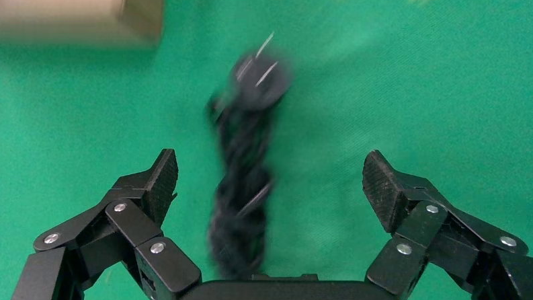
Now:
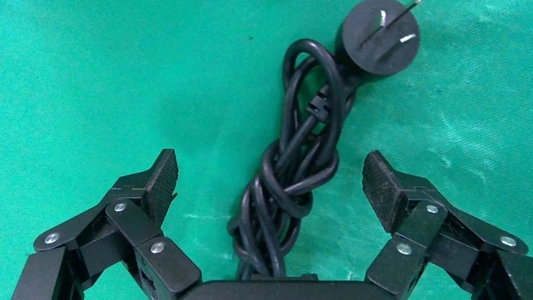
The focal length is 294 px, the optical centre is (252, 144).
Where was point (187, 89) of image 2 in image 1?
[158, 118]
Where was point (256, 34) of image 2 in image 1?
[202, 61]
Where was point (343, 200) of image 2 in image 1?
[305, 183]
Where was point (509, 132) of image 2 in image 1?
[429, 91]
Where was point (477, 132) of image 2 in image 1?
[402, 97]
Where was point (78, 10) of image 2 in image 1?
[66, 76]
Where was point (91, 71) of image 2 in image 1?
[83, 122]
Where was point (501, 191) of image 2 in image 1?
[438, 144]
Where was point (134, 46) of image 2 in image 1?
[111, 94]
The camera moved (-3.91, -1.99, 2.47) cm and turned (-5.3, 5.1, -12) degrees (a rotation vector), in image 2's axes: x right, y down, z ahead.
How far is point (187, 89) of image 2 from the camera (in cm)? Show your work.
Match in image 1: (158, 118)
Lens distortion: small
Without the rotation = (158, 118) rotated by (5.3, -5.1, 12) degrees = (137, 66)
Disparity in x = 137 − 187 = -50 px
Pixels from centre = 137 − 252 = -115 px
Depth = (focal length × move right − pixels from centre × move ahead) / disparity = (294 × (-3.91) − (-115) × 2.47) / (-50) = (-1149.54 − (-284.05)) / (-50) = -865.49 / (-50) = 17.3 cm
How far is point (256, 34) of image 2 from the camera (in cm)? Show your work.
Match in image 1: (202, 61)
Lens distortion: small
Without the rotation = (202, 61) rotated by (5.3, -5.1, 12) degrees = (195, 17)
Disparity in x = 195 − 256 = -61 px
Pixels from centre = 195 − 252 = -57 px
Depth = (focal length × move right − pixels from centre × move ahead) / disparity = (294 × (-3.91) − (-57) × 2.47) / (-61) = (-1149.54 − (-140.79)) / (-61) = -1008.75 / (-61) = 16.5 cm
